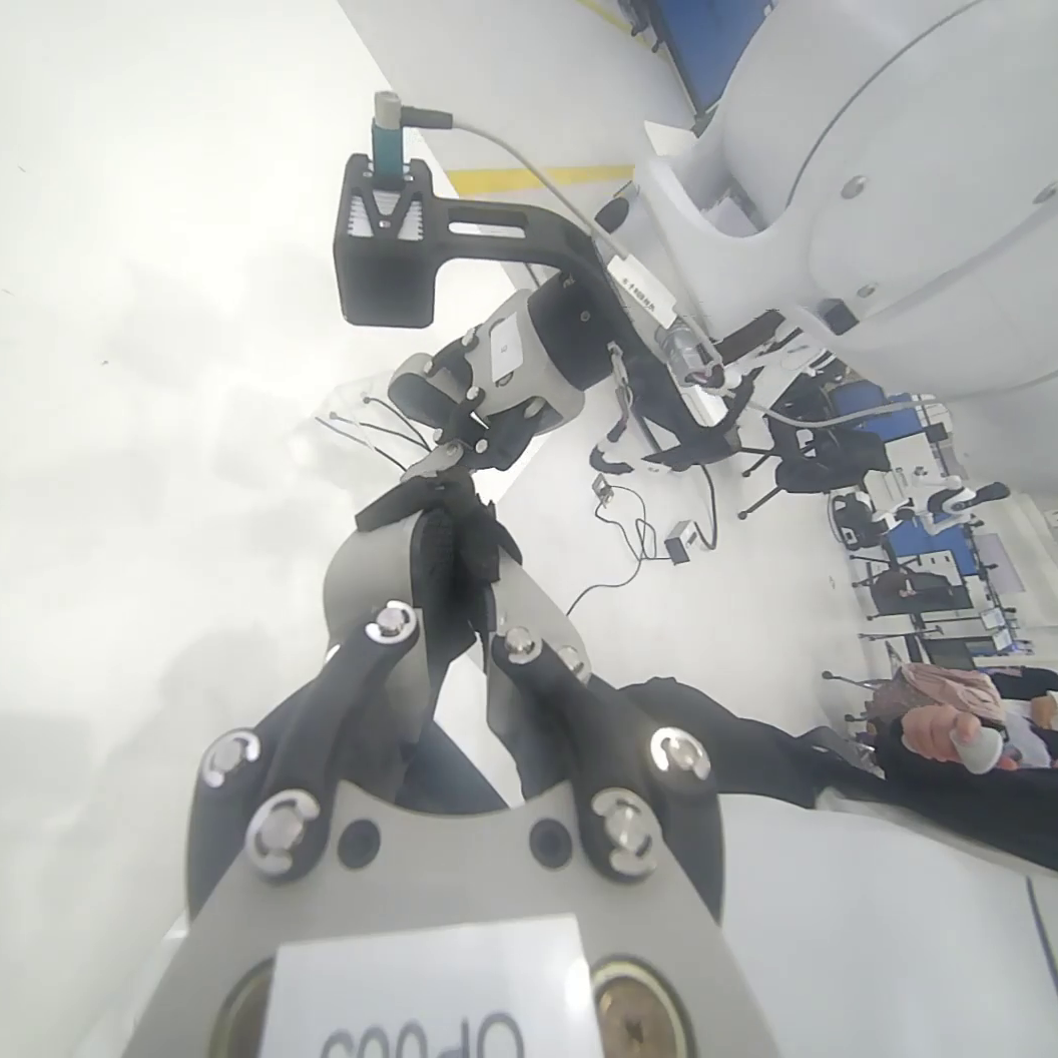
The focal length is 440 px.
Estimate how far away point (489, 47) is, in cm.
222.0
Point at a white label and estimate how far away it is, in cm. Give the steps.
Pixel: (497, 990)
Endpoints: (273, 986), (589, 986)
Apparent size = 589 - 273 = 316 px
Actual size ~ 3.4 cm
Distance from the camera = focal length * actual size / apparent size = 440 * 3.4 / 316 = 4.7 cm
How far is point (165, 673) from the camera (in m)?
0.223
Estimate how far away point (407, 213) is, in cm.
15.6
